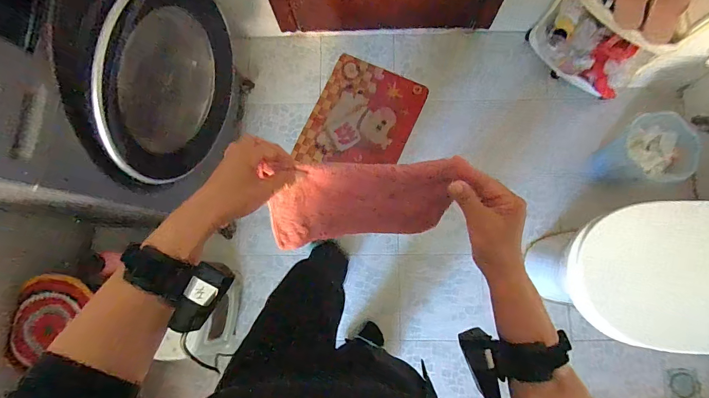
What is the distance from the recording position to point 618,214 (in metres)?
0.891

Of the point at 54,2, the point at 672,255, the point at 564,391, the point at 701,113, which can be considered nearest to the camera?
the point at 564,391

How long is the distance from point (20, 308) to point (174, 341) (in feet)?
1.476

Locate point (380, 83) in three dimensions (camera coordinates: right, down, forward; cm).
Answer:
(10.4, -46.4, 140.5)

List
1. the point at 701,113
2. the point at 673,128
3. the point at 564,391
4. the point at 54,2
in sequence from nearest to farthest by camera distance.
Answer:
the point at 564,391, the point at 54,2, the point at 673,128, the point at 701,113

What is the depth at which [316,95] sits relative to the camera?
141.9 cm

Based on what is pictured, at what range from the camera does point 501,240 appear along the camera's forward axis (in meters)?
0.390

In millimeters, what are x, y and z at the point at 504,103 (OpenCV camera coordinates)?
(618, -394, 1433)

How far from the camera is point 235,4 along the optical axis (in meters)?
1.273

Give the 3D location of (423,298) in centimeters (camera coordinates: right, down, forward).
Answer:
(24.9, 35.4, 125.8)

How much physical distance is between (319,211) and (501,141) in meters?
1.221

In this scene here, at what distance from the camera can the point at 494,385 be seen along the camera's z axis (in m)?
0.385

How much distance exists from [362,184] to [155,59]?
23.00 inches

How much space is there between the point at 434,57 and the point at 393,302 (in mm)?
939

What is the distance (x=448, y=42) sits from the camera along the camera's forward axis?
1332mm

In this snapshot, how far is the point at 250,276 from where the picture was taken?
4.249 ft

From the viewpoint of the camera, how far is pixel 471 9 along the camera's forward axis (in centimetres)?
127.1

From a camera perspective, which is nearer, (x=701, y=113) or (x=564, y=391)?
(x=564, y=391)

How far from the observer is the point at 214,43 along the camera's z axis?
91.1cm

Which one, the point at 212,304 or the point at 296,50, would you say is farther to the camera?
the point at 296,50

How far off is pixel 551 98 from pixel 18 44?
1571 millimetres

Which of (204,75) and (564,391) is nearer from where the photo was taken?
(564,391)

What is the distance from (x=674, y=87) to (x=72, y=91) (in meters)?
1.802
